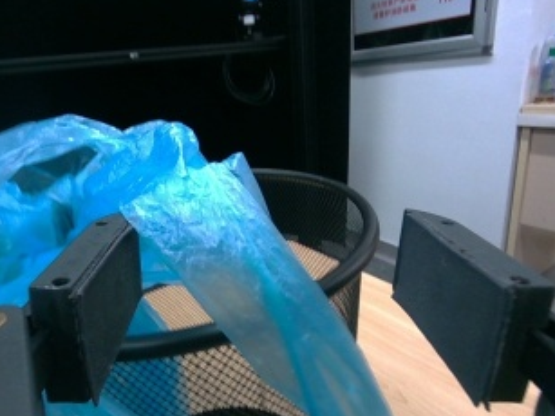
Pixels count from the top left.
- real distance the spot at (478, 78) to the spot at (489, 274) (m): 1.57
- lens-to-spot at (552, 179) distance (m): 1.37
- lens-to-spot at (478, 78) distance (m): 1.43
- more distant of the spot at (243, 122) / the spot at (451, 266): spot at (243, 122)
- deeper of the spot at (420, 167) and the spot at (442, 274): spot at (420, 167)
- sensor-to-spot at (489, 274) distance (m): 0.07
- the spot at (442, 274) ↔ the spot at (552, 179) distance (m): 1.55
